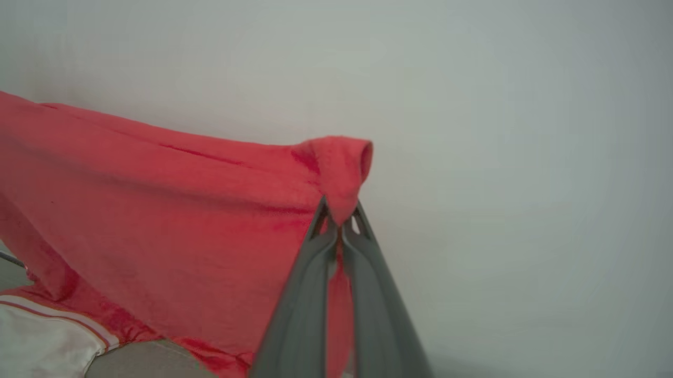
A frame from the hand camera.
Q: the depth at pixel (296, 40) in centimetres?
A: 18.1
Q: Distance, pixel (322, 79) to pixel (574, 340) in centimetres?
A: 42.6
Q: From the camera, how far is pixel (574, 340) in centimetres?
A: 30.5
